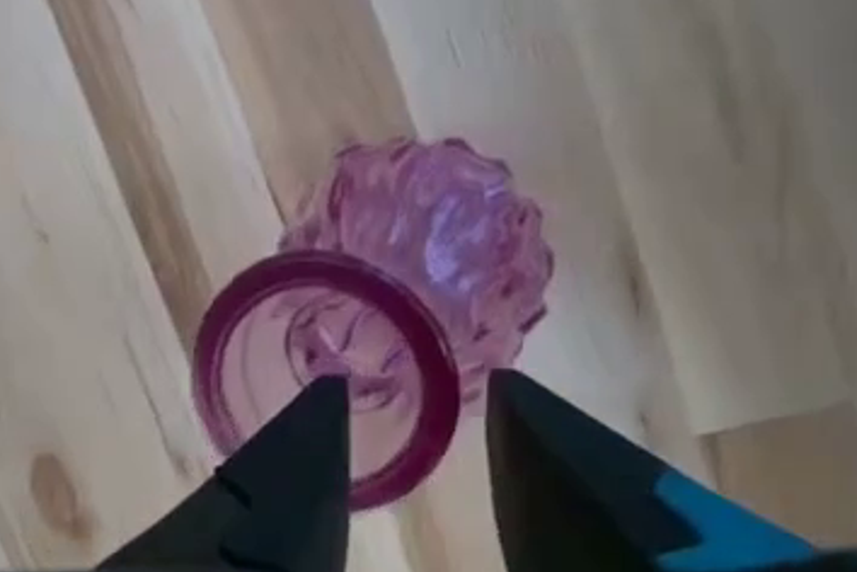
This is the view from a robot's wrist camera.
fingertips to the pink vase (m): 0.004 to the left / 0.012 up / 0.009 forward
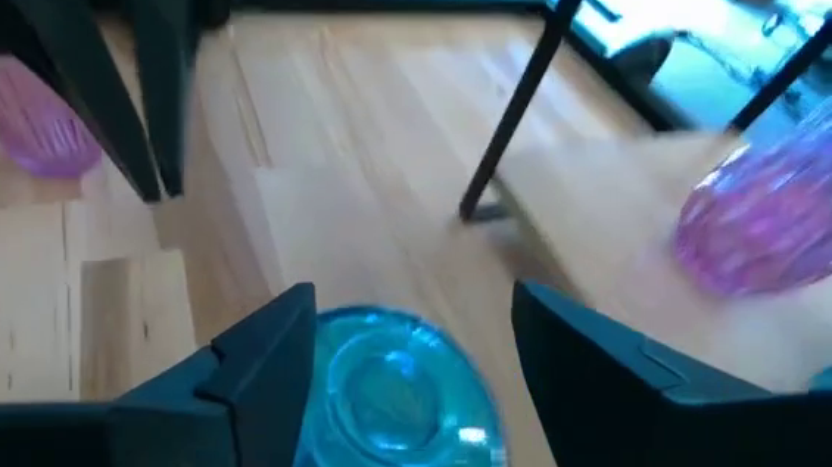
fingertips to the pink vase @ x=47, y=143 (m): 0.173 to the left / 0.008 up / 0.142 forward
